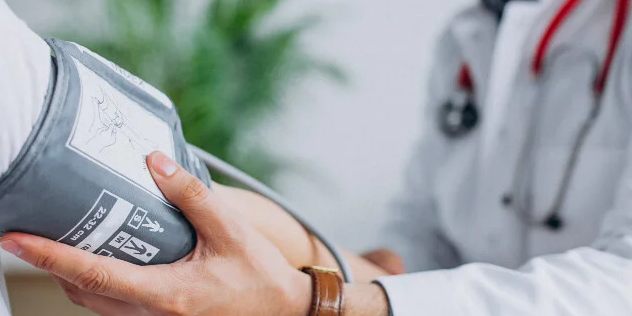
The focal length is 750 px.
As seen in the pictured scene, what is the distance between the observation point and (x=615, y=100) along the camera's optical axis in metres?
0.87

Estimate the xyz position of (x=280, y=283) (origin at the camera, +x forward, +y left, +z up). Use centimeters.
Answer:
(58, 3, -10)

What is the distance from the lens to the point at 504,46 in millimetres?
1002

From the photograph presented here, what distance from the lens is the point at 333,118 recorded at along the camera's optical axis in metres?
2.43

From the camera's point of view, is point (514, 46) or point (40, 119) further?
point (514, 46)

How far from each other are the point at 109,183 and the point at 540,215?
0.61 m

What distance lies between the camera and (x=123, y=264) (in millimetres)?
498

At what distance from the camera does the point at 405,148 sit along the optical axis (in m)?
2.45

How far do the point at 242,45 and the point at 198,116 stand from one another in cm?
26

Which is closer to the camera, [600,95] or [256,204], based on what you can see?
[256,204]

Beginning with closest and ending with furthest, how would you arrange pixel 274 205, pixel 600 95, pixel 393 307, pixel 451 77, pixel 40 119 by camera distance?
1. pixel 40 119
2. pixel 393 307
3. pixel 274 205
4. pixel 600 95
5. pixel 451 77

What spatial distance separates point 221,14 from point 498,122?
3.85ft

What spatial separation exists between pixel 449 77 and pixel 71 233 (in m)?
0.87

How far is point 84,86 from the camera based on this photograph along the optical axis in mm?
458

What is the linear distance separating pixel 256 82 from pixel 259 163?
0.23m

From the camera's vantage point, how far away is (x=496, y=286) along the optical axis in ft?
2.15

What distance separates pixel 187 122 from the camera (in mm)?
1942

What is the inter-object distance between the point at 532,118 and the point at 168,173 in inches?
23.9

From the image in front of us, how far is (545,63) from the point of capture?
3.22 ft

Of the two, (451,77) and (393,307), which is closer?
(393,307)

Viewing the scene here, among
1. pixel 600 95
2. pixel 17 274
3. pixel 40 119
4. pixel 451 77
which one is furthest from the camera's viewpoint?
pixel 17 274

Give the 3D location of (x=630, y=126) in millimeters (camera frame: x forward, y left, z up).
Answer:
(856, -355, 35)

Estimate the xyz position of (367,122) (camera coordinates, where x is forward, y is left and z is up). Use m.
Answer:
(2.44, -0.17, 0.11)
